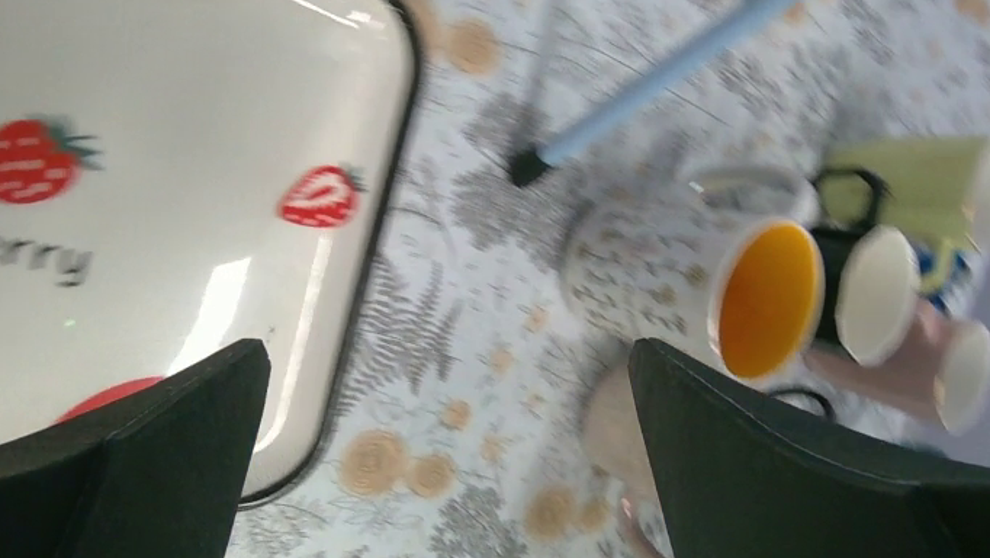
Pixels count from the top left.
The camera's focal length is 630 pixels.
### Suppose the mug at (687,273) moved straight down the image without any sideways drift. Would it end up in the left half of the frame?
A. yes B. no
B.

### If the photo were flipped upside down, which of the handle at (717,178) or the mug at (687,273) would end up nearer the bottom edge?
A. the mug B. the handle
B.

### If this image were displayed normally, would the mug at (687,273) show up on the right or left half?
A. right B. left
A.

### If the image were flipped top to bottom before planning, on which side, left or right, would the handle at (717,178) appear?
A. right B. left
A.

